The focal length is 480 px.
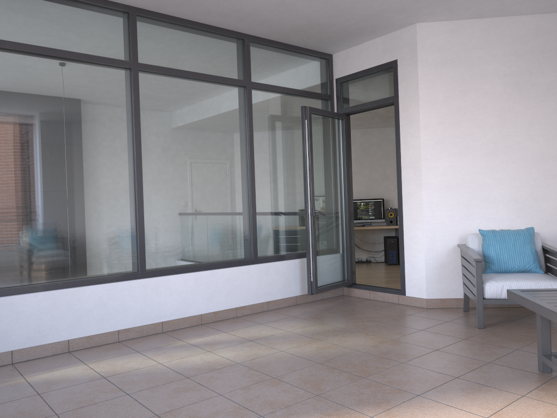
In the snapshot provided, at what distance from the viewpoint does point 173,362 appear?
11.3 feet

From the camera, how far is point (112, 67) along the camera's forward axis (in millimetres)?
4143

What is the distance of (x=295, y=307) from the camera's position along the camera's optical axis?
5.18 m

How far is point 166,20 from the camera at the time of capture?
4455 millimetres

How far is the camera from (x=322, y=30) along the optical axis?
197 inches

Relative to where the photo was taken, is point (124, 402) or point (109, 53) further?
point (109, 53)

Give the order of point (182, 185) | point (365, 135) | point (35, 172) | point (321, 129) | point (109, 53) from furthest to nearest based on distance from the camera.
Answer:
1. point (365, 135)
2. point (321, 129)
3. point (182, 185)
4. point (109, 53)
5. point (35, 172)

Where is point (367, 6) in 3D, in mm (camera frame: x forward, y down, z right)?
(4431, -1861, 817)

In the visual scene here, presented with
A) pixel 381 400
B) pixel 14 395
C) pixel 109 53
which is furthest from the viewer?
pixel 109 53

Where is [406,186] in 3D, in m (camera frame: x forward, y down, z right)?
(5.06, -0.24, 1.34)

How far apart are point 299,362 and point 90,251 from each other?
1955 millimetres

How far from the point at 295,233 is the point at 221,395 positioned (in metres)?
2.78

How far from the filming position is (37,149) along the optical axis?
376 cm

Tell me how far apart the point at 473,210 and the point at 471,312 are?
3.30ft

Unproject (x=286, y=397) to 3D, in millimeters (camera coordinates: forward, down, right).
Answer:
(2750, 1075, 45)

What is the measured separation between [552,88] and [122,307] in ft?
15.0

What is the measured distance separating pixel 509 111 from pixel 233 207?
9.61 feet

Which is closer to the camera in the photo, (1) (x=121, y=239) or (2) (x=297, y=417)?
(2) (x=297, y=417)

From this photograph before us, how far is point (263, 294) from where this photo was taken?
5.04 meters

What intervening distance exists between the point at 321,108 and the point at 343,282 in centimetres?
206

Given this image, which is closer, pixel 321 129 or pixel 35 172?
pixel 35 172

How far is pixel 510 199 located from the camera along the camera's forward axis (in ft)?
15.8

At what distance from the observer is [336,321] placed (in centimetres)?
449
